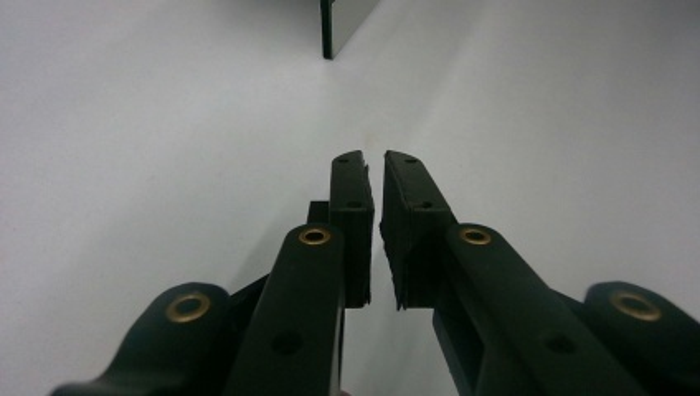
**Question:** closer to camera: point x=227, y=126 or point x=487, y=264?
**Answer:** point x=487, y=264

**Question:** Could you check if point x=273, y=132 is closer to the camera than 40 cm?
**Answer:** yes

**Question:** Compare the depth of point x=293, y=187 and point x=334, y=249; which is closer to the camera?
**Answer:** point x=334, y=249

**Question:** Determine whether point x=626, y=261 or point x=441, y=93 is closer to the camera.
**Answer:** point x=626, y=261

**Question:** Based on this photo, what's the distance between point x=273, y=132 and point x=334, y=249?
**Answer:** approx. 9.5 cm

